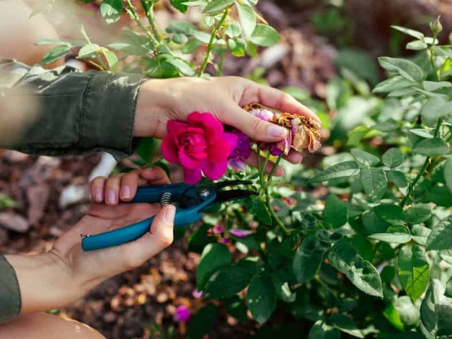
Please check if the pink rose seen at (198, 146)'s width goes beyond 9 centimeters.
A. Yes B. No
B.
